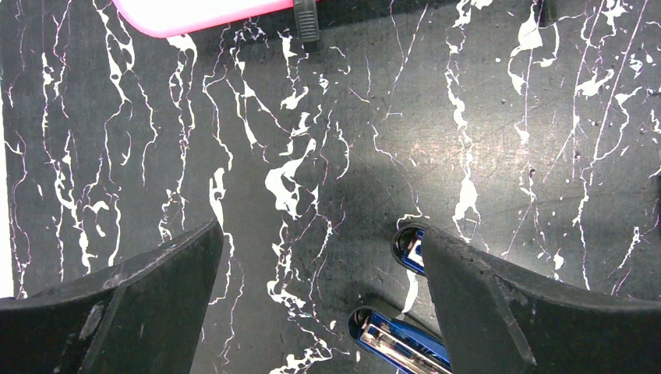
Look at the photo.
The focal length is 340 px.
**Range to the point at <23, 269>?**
Around 30cm.

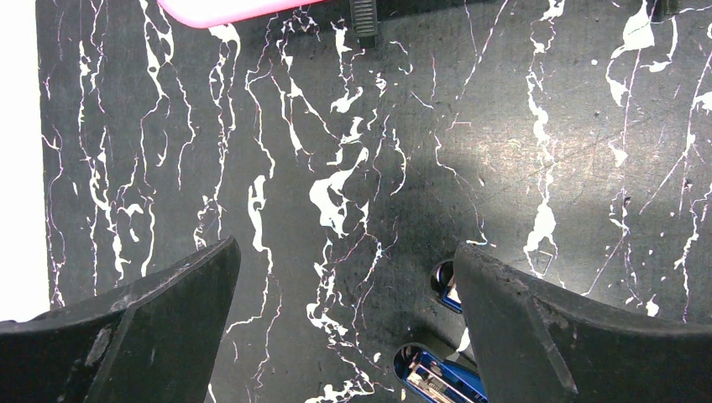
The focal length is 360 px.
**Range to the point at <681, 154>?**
Around 18cm.

